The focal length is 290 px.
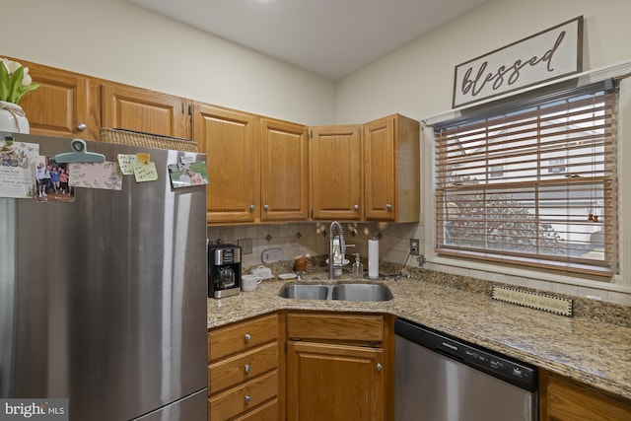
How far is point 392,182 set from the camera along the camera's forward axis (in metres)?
2.05

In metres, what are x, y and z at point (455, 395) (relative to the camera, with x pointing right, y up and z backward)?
(0.64, -0.85, -1.35)

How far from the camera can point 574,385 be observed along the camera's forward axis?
1.03 metres

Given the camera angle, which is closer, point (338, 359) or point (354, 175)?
point (338, 359)

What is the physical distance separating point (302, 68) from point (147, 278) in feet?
7.01

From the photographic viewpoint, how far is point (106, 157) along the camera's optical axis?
1.06 meters

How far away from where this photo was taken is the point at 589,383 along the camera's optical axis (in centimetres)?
96

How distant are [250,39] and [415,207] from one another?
1710 millimetres

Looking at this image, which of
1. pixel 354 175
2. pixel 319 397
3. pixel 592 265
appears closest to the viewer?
pixel 592 265

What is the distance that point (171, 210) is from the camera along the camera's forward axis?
4.02ft

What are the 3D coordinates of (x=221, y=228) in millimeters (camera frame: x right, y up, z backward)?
(-681, -128, -2131)

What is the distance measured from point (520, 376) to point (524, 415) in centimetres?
16

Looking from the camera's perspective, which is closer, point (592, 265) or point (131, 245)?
point (131, 245)

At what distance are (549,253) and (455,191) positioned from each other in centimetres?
64

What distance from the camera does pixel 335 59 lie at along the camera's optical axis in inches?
95.6

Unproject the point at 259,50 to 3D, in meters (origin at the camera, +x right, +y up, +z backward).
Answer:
(-0.43, 1.24, -2.29)

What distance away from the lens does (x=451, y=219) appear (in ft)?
6.66

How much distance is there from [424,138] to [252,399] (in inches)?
79.1

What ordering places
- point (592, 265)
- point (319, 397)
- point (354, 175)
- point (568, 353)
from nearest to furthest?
point (568, 353) < point (592, 265) < point (319, 397) < point (354, 175)

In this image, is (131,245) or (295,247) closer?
(131,245)

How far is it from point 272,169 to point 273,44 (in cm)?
95

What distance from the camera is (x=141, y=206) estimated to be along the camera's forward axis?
3.76 feet

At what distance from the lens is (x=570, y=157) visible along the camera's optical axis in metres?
1.50
